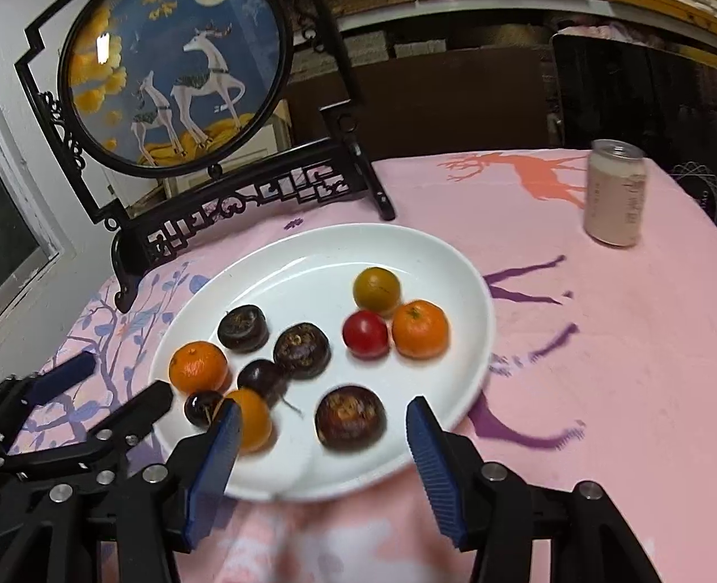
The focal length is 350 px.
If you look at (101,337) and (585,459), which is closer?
(585,459)

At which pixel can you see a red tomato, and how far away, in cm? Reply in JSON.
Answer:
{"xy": [364, 333], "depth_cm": 22.2}

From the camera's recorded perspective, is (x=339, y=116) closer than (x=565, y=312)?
No

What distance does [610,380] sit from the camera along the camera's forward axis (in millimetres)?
174

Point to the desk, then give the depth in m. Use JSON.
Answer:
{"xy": [615, 372], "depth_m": 0.177}

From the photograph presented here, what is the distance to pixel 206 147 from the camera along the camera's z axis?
379 mm

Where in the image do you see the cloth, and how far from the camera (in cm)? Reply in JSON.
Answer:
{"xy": [388, 570], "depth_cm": 13.1}

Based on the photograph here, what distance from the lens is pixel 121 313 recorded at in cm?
40.0

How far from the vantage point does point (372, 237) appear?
31.6 cm

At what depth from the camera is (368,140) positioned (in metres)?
1.061

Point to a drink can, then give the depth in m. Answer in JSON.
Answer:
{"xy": [615, 199], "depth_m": 0.238}

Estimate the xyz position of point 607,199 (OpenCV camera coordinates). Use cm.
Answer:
(22.4, -8.5, 24.6)

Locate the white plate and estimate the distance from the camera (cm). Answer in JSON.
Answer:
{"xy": [462, 298], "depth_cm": 23.7}

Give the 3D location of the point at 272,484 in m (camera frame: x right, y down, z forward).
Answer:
(-0.046, 0.106, 0.167)

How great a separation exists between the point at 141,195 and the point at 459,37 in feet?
4.453

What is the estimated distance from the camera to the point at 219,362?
0.230m

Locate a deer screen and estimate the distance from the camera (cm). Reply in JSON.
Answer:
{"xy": [179, 66], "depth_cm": 31.0}

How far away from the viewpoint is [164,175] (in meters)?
0.378

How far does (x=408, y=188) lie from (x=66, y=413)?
0.505m

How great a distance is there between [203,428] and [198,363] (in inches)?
1.83

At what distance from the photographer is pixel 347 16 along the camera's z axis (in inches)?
32.46

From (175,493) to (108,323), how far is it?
449 mm

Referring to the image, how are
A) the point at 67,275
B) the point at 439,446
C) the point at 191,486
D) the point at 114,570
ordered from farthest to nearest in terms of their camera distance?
the point at 67,275
the point at 114,570
the point at 439,446
the point at 191,486
